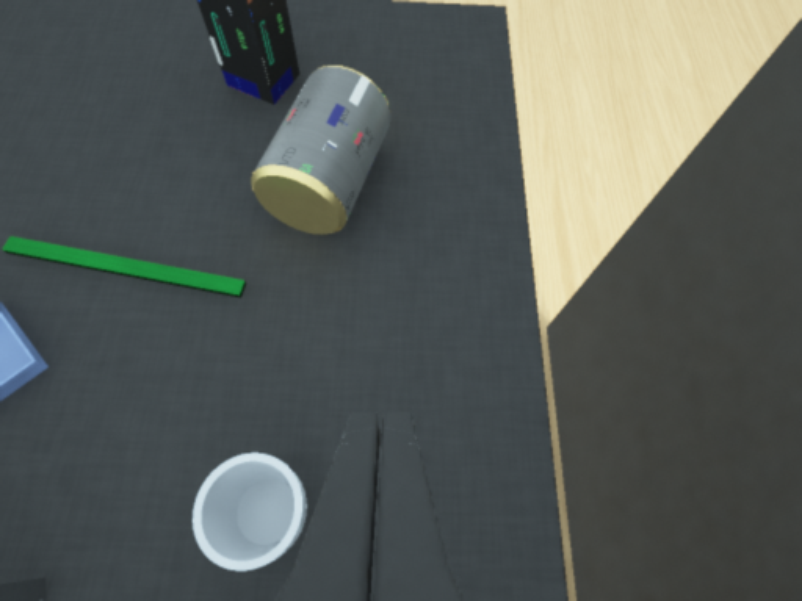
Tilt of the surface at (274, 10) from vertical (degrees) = 0°
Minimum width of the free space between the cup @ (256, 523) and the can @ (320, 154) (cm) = 16.8 centimeters
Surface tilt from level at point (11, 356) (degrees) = 0°
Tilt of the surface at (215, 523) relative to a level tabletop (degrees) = 85°
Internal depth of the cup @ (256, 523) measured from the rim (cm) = 4.7 centimeters
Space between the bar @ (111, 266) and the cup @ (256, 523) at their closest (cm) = 12.5 centimeters
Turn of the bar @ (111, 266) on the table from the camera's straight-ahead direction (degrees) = 83°
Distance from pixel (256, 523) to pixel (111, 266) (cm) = 21.7 centimeters
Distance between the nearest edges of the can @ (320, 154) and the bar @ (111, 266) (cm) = 5.5 centimeters
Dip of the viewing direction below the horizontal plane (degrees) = 65°
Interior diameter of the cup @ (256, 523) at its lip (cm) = 4.9 centimeters
